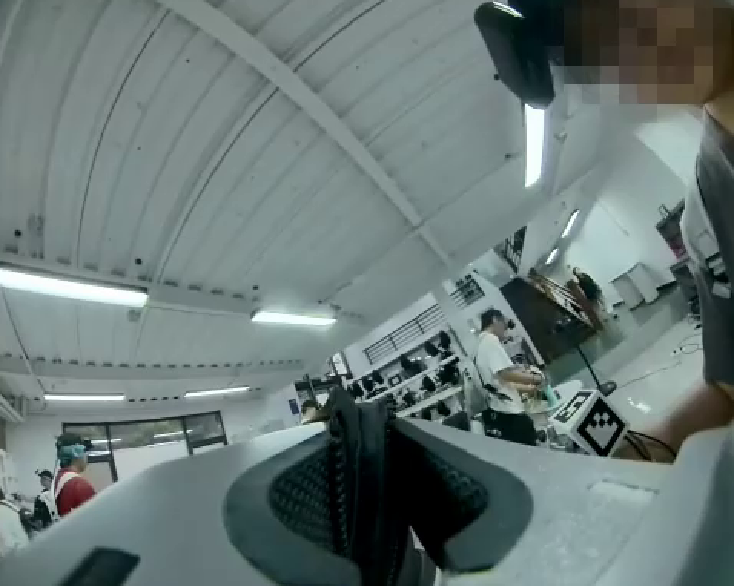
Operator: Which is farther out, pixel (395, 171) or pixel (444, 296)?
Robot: pixel (444, 296)
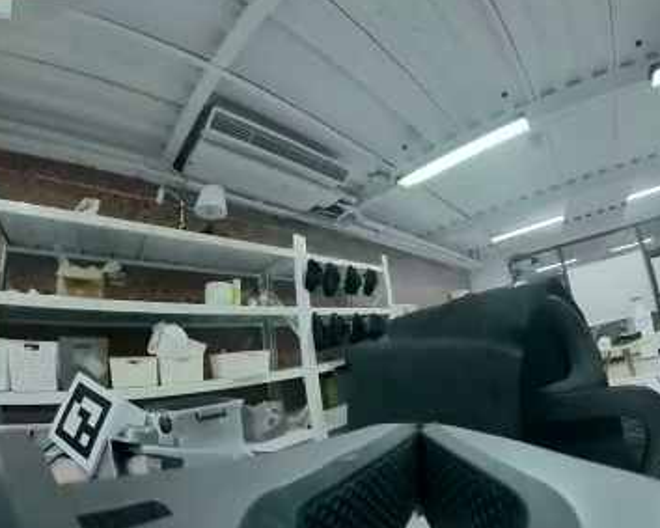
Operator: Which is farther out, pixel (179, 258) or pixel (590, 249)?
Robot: pixel (590, 249)
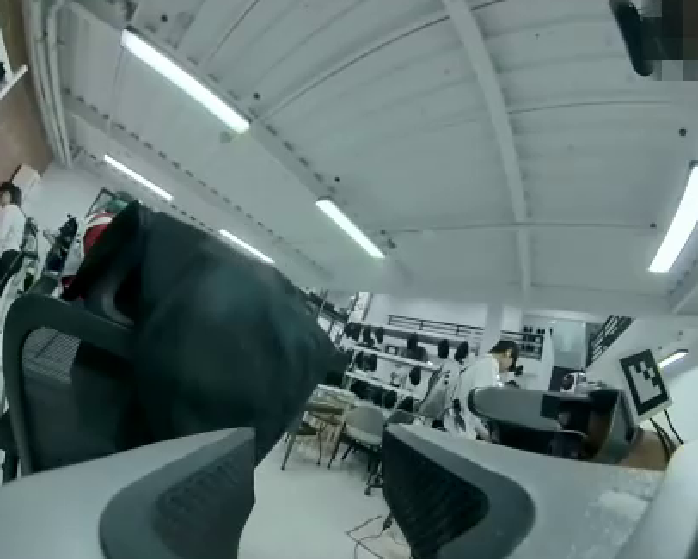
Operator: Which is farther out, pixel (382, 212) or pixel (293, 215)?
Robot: pixel (293, 215)
